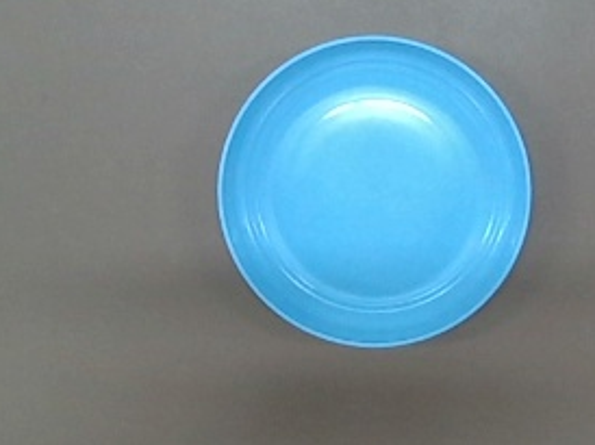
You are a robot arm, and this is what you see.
1. So how far away from us is the blue plate at (374, 183) in this picture? [millimetres] Reply in plain English.
Maybe 548 mm.
2. Does the blue plate at (374, 183) surpass 400 mm in width? Return a boolean.
false
